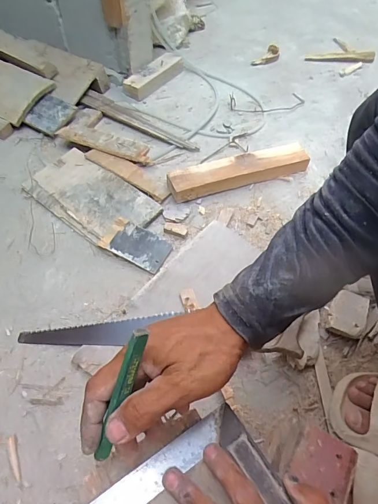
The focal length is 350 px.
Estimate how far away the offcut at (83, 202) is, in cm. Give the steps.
Edges: (50, 163), (145, 227)
Real size ≈ 23.8 cm
Apparent size = √((145 − 50)² + (227 − 163)²) = 115 px
Distance = focal length × real size ÷ apparent size = 350 × 23.8 ÷ 115 = 72.4 cm
